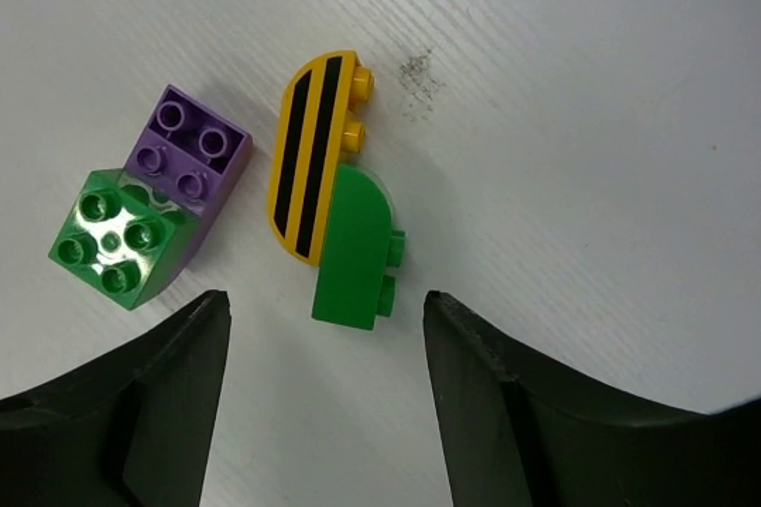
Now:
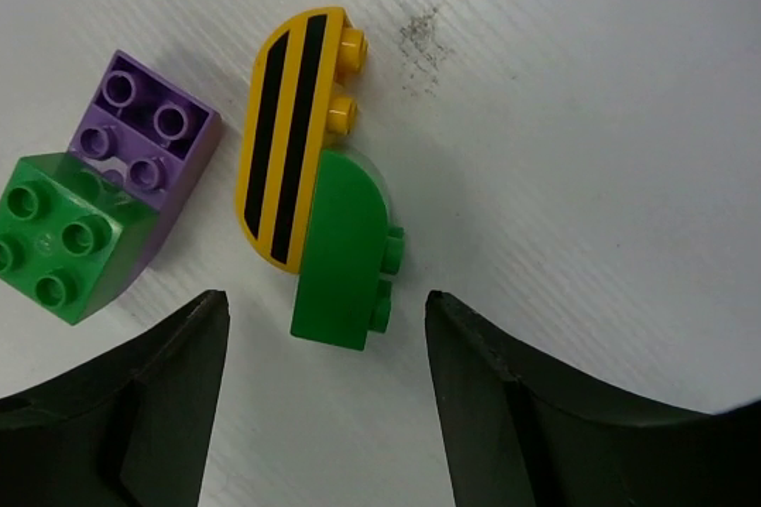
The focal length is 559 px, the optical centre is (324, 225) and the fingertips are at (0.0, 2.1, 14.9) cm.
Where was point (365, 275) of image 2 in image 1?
[373, 268]
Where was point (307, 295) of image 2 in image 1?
[325, 284]
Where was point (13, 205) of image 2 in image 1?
[84, 210]
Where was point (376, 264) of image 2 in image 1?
[382, 260]
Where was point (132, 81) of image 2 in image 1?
[181, 109]
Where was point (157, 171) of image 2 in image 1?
[200, 183]
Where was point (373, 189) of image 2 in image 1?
[379, 197]
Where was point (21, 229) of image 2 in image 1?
[91, 229]
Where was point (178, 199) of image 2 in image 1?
[215, 208]
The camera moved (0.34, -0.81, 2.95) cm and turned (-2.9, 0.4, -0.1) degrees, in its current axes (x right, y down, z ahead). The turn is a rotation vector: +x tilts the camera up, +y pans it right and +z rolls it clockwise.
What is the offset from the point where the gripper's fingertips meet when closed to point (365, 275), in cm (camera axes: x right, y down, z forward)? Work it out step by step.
Match in image 1: (373, 268)
Lens distortion: small
Corrected for the turn = (373, 268) rotated by (2.9, -0.4, 0.1) degrees = (369, 240)
Parallax in y = 240 - 275 = -35 px
Pixels from centre = 240 - 225 = 15 px
Depth = (focal length × move down - pixels from centre × move ahead) / parallax = (559 × (-0.81) - 15 × 2.95) / (-35) = (-452.79 - 44.25) / (-35) = -497.04 / (-35) = 14.2 cm
Right of the camera = (x - centre x) × depth / focal length = (365 - 324) × 14.2 / 559 = 1.0 cm
Down from the camera = (y - centre y) × depth / focal length = (275 - 225) × 14.2 / 559 = 1.3 cm
From the fingertips = (right, down, depth) - fingertips = (1.0, 1.3, 14.2) - (0.0, 2.1, 14.9) = (1.0, -0.8, -0.7) cm
Would the fingertips close on that exact spot? maybe
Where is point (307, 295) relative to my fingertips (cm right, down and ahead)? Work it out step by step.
Match in image 1: (325, 284)
Lens distortion: small
Corrected for the turn = (325, 284) rotated by (2.9, -0.4, 0.1) degrees = (321, 256)
Parallax in y = 256 - 295 = -39 px
Pixels from centre = 256 - 225 = 31 px
Depth = (focal length × move down - pixels from centre × move ahead) / parallax = (559 × (-0.81) - 31 × 2.95) / (-39) = (-452.79 - 91.45) / (-39) = -544.24 / (-39) = 14.0 cm
Right of the camera = (x - centre x) × depth / focal length = (307 - 324) × 14.0 / 559 = -0.4 cm
Down from the camera = (y - centre y) × depth / focal length = (295 - 225) × 14.0 / 559 = 1.8 cm
From the fingertips = (right, down, depth) - fingertips = (-0.4, 1.8, 14.0) - (0.0, 2.1, 14.9) = (-0.4, -0.3, -0.9) cm
Would the fingertips close on that exact spot? yes
